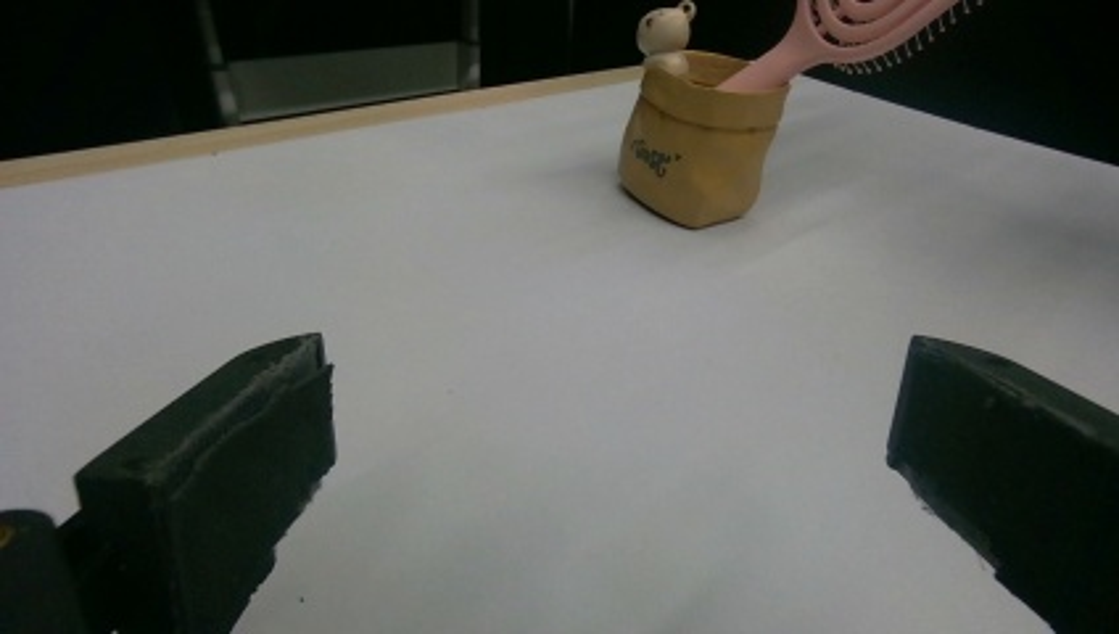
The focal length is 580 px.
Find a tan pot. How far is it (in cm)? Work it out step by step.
Pixel: (700, 130)
Opposite edges: (632, 118), (763, 158)
Apparent size = sqrt((763 - 632)^2 + (158 - 118)^2) = 137 px
Real size ≈ 7.5 cm
Depth = focal length * real size / apparent size = 580 * 7.5 / 137 = 31.8 cm
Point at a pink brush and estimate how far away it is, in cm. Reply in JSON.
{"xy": [845, 33], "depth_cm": 26.2}
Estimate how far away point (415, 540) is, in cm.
16.3
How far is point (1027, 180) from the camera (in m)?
0.446
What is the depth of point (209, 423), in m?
0.063
